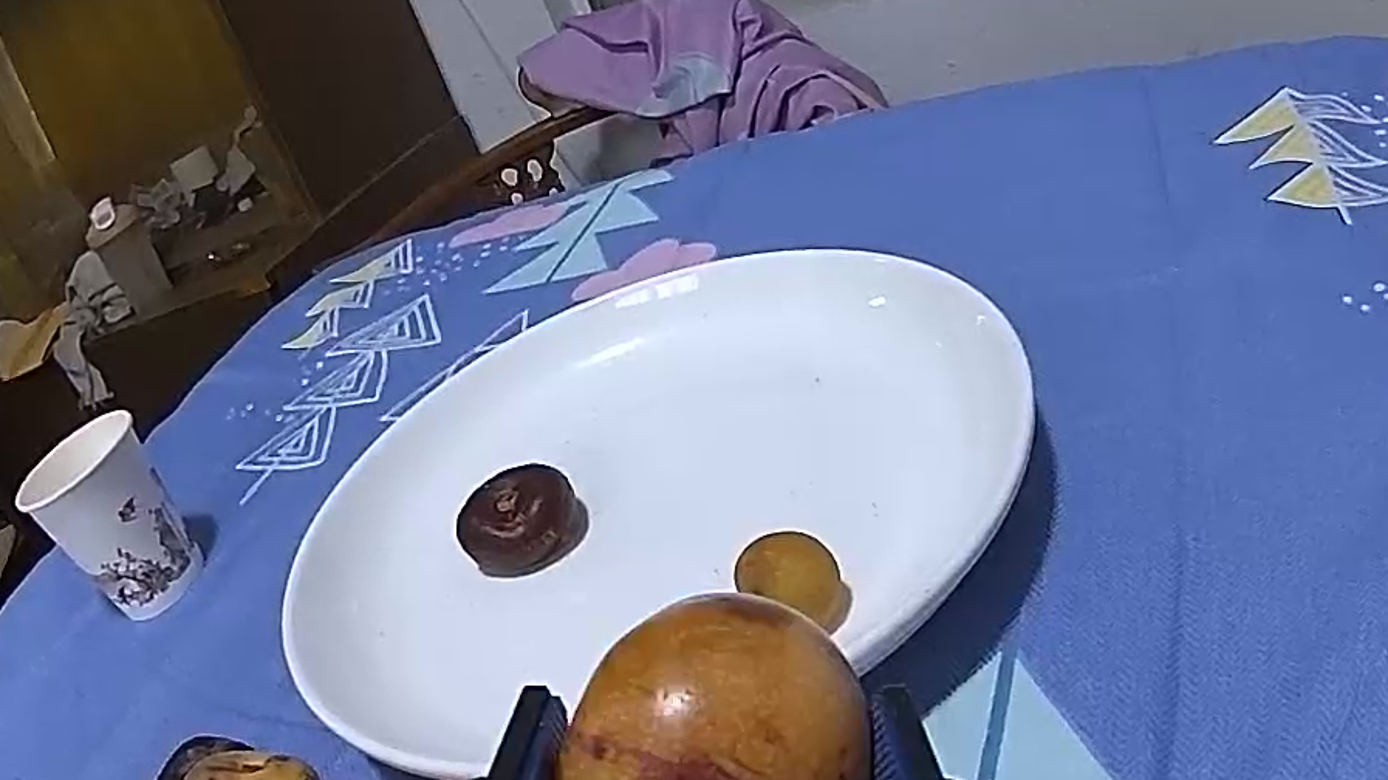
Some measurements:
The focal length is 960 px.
Determine the physical width of the dark brown fruit seen at 520,516. Use cm. A rough figure will do. Reply in plain English.
Answer: 4 centimeters or so.
What distance is the striped yellow-orange fruit seen at 717,740 from the camera at? Use cm. A rough figure will do. Reply in plain English.
Answer: Somewhere near 10 centimeters.
